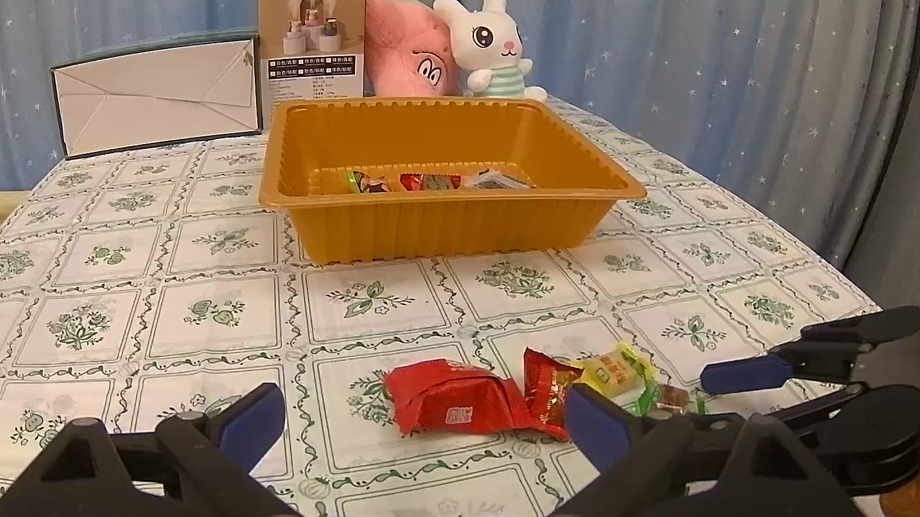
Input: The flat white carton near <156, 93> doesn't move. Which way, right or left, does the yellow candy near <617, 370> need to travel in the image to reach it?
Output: left
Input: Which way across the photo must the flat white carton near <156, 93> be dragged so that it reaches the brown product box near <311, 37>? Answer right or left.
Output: right
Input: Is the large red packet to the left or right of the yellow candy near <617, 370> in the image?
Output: left
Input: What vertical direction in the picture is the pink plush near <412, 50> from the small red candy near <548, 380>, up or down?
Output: up
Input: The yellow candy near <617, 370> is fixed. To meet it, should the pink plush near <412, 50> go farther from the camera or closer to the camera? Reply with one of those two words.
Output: closer
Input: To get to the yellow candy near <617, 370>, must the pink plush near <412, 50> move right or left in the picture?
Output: right
